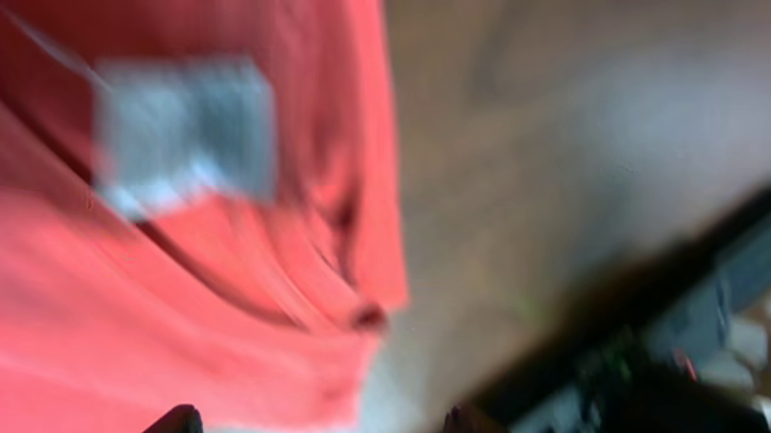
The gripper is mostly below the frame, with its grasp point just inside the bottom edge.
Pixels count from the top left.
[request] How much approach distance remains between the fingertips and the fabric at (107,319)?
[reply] ~82 mm.
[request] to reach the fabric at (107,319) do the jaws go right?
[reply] No.
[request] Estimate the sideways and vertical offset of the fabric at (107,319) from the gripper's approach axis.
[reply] Left by 84 mm and down by 28 mm.
